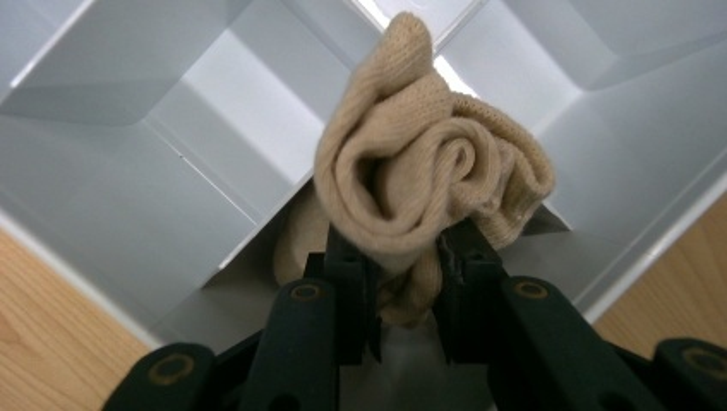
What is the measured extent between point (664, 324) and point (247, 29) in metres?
0.213

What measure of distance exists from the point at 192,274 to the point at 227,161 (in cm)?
5.7

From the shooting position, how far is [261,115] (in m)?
0.141

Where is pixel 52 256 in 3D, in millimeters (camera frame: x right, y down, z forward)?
(-56, 9, 67)

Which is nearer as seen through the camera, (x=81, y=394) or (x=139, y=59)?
(x=139, y=59)

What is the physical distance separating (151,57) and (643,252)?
0.140m

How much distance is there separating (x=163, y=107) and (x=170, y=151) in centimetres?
1.7

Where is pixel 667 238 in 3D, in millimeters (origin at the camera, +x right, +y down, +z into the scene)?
(62, 7, 75)

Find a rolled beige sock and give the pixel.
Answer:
(429,182)

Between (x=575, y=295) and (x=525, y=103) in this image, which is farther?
(x=525, y=103)

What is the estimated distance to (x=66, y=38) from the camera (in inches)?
3.33

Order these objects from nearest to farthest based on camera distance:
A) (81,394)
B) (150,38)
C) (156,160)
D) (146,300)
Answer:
(146,300) → (150,38) → (156,160) → (81,394)

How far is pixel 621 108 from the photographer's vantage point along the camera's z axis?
0.439 ft

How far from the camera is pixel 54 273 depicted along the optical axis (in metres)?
0.147

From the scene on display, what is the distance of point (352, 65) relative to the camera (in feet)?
0.458

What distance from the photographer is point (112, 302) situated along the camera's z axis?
0.069 m

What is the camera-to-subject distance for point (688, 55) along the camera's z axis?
11.9 cm

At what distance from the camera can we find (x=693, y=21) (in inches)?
4.43
